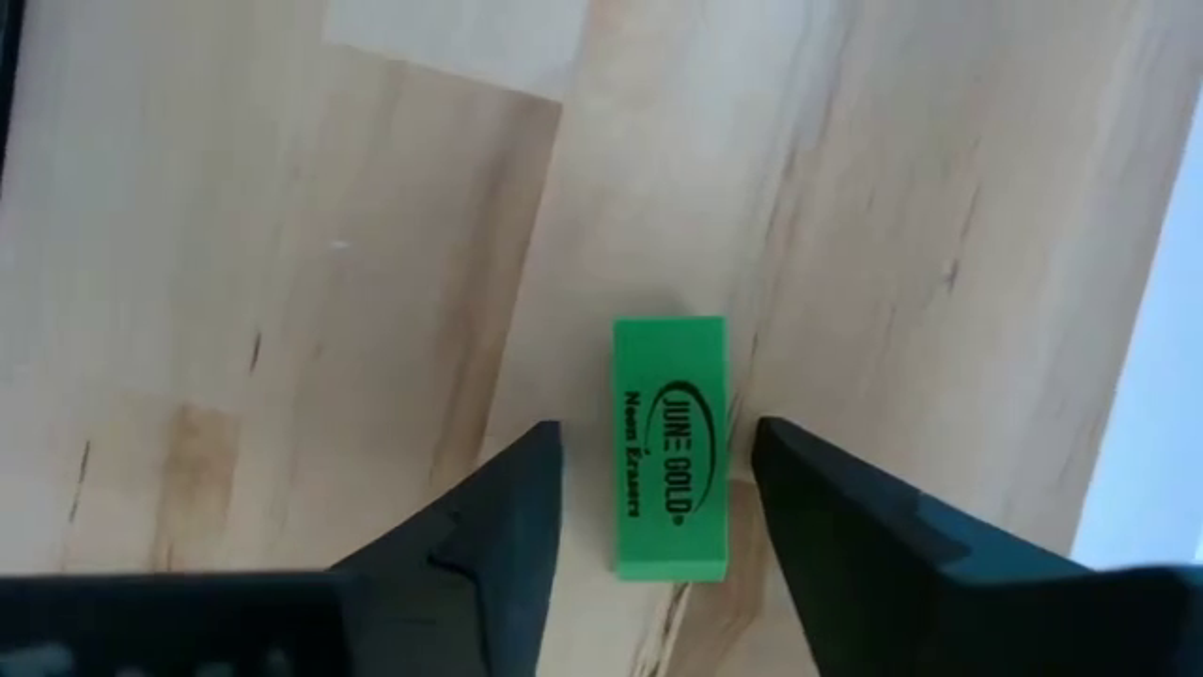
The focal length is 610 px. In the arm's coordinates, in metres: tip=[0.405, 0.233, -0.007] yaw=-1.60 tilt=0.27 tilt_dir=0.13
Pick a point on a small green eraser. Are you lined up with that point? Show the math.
Small green eraser: at (670, 446)
Spot straight below the gripper: (668, 445)
Error right in the picture ≈ 0.000 m
Error up in the picture ≈ 0.003 m
Picture right, in the arm's axes = (cos(yaw), sin(yaw)) = (cos(-1.60), sin(-1.60)) = (-0.029, -1.000)
Picture up, in the arm's axes = (-sin(yaw), cos(yaw)) = (1.000, -0.029)
Move = error right · picture right + error up · picture up = 0.000 · (-0.029, -1.000) + 0.003 · (1.000, -0.029) = (0.003, 0.000) m
Target = tip + move = (0.405, 0.233) + (0.003, 0.000) = (0.408, 0.233) m
Distance to move = √(0.003² + 0.000²) = 0.003 m
Lined up (within 0.02 m)? 0.003 < 0.02, so yes
